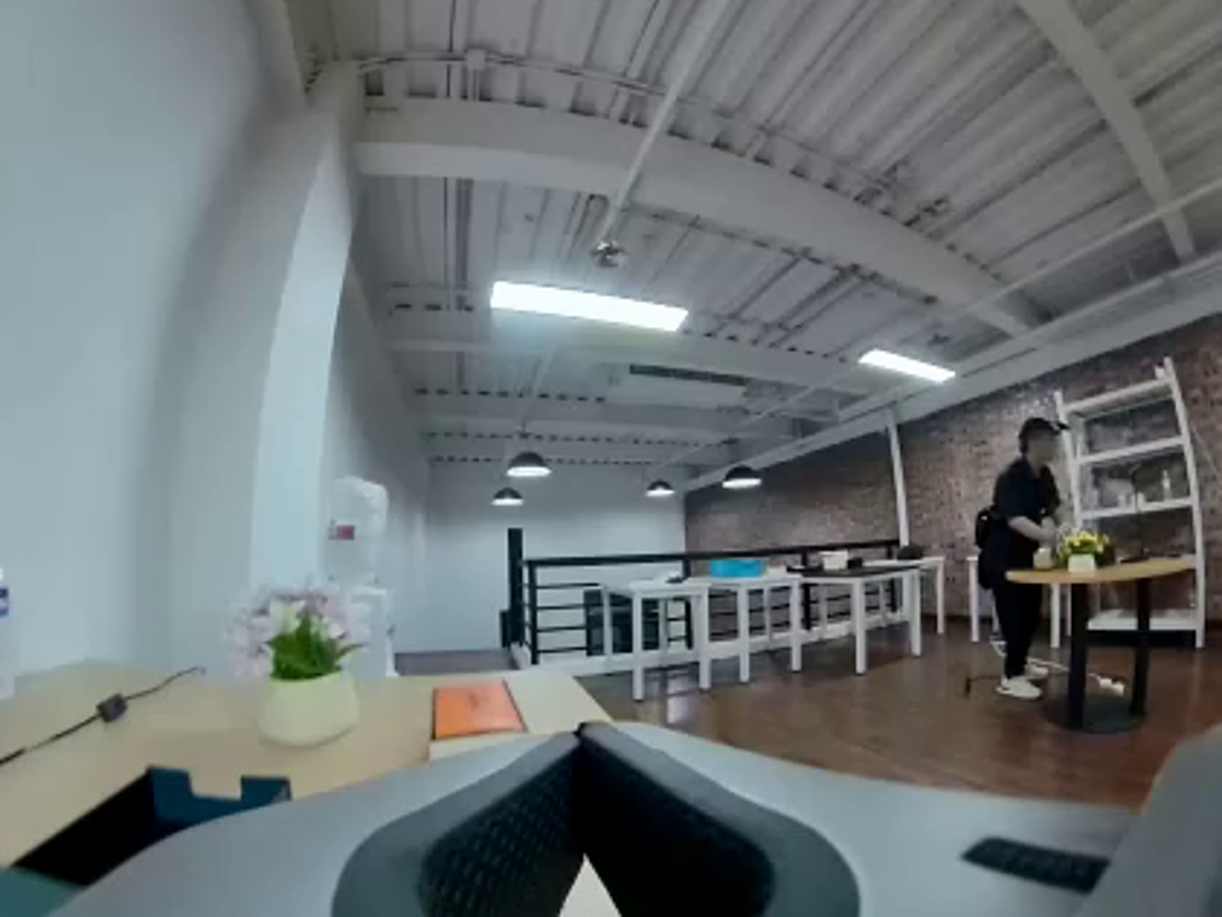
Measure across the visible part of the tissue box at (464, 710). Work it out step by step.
True size ≈ 7.9 cm
Edge pixels: (434, 714), (518, 705)
Apparent size = √((518 − 434)² + (714 − 705)²) = 84 px
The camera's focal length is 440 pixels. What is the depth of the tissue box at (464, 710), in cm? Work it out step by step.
Distance = focal length × true size ÷ apparent size = 440 × 7.9 ÷ 84 = 41.4 cm
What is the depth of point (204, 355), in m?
0.929
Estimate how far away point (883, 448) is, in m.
4.554
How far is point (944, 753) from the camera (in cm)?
146.4
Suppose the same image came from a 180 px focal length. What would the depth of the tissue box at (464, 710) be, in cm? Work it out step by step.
Distance = focal length × true size ÷ apparent size = 180 × 7.9 ÷ 84 = 16.9 cm
